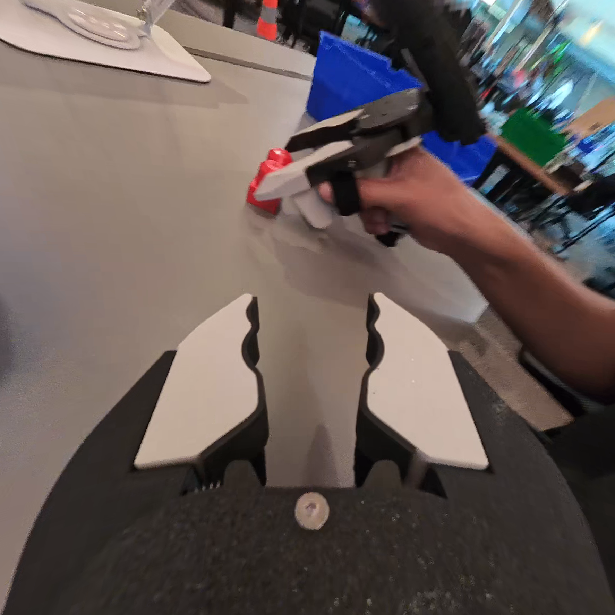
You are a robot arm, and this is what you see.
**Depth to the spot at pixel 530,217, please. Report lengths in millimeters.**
2378 millimeters

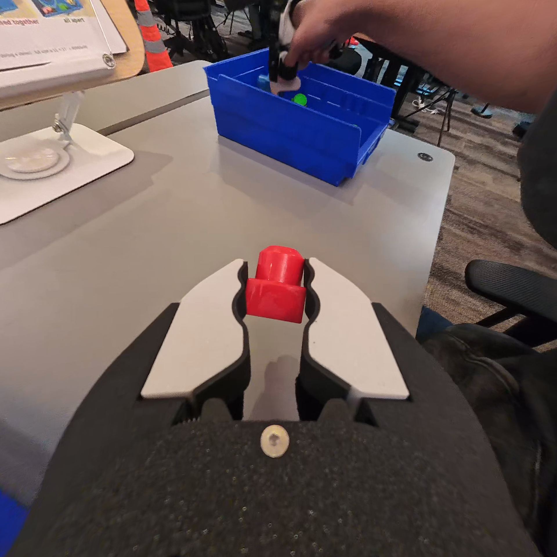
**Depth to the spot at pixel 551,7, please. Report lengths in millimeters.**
228 millimeters

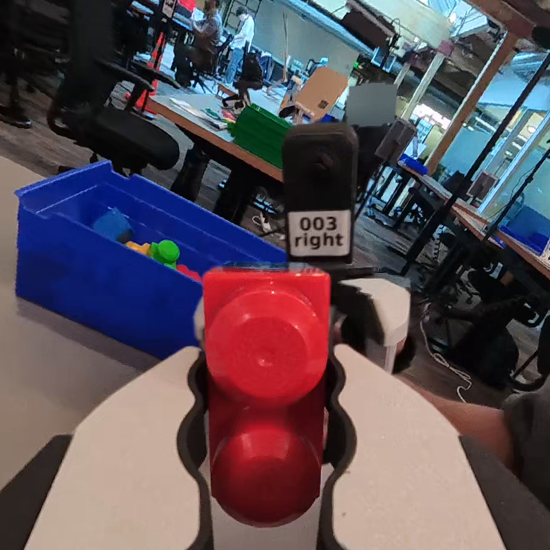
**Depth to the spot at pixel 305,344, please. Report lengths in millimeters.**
104 millimeters

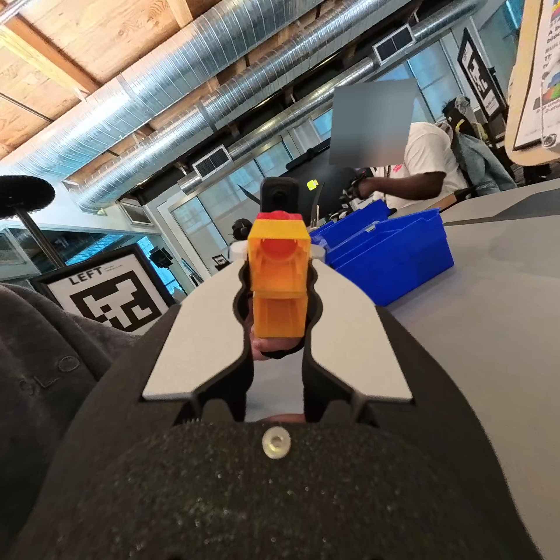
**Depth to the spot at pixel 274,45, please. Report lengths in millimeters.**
3205 millimeters

